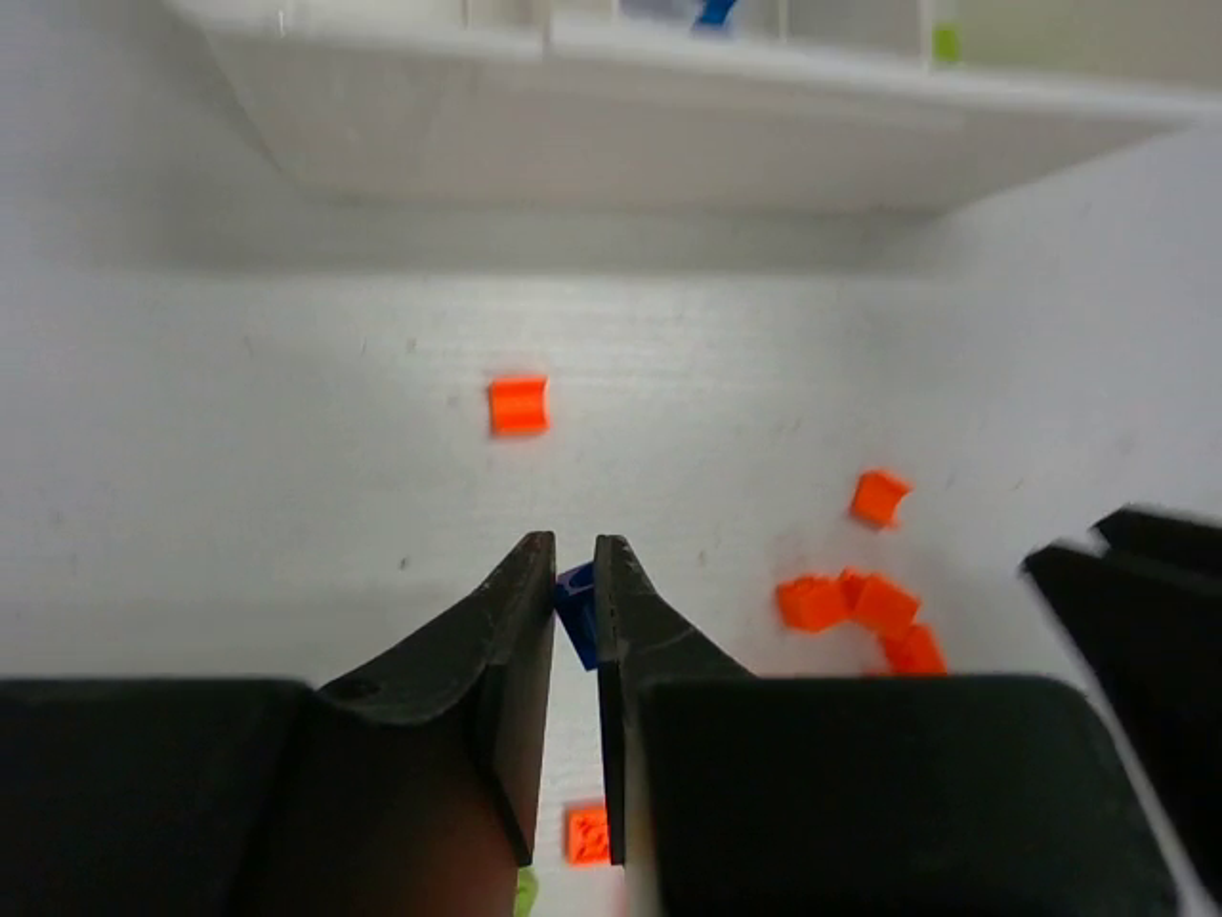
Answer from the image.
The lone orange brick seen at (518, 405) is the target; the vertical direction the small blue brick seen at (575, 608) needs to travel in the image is up.
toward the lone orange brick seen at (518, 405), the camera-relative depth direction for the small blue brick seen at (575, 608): farther
